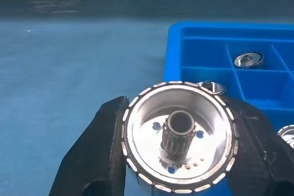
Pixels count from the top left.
Q1. To grasp the metal roller at (178, 144), what opening width is needed?
(A) 26.1 cm
(B) 13.6 cm
(C) 7.1 cm
(D) 3.7 cm
A1. D

